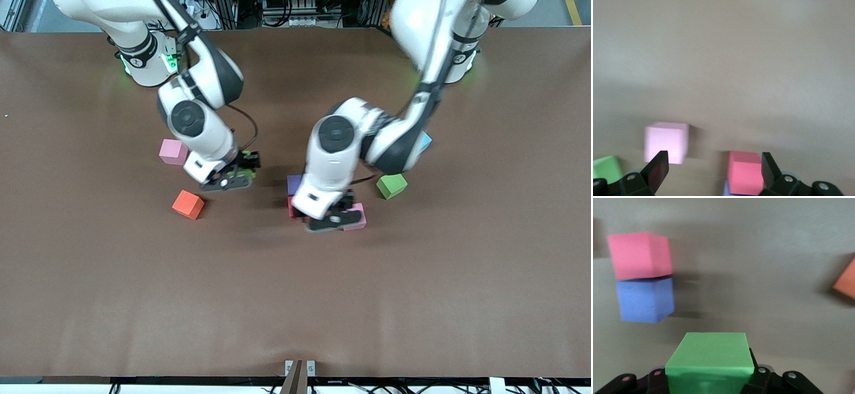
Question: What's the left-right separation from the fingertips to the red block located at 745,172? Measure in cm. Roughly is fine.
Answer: right: 5 centimeters

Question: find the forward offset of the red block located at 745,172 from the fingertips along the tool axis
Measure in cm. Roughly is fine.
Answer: 11 centimeters

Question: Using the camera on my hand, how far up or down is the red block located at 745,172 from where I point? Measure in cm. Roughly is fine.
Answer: down: 8 centimeters

